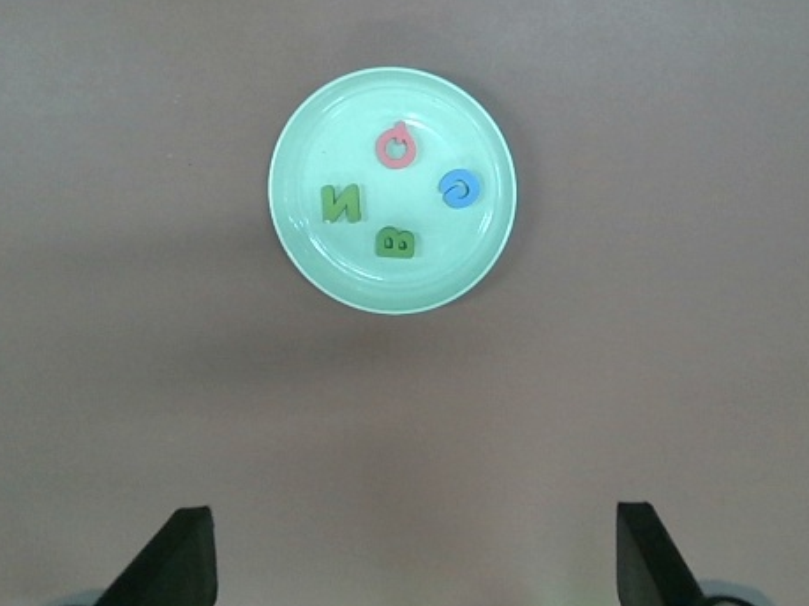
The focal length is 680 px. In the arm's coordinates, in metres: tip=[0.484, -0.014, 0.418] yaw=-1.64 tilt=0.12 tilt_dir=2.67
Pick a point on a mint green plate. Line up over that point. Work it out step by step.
Mint green plate: at (392, 173)
Where the gripper would land: (465, 229)
Offset right in the picture ≈ -0.059 m
Offset up in the picture ≈ 0.047 m
Picture right, in the arm's axes = (cos(yaw), sin(yaw)) = (cos(-1.64), sin(-1.64)) = (-0.069, -0.998)
Picture up, in the arm's axes = (-sin(yaw), cos(yaw)) = (0.998, -0.069)
Move = offset right × picture right + offset up × picture up = -0.059 × (-0.069, -0.998) + 0.047 × (0.998, -0.069) = (0.051, 0.056) m
Target = tip + move = (0.484, -0.014) + (0.051, 0.056) = (0.535, 0.042) m
Length of the move = √(0.051² + 0.056²) = 0.076 m
Lined up to begin with (within 0.02 m)? 0.076 ≥ 0.02, so no
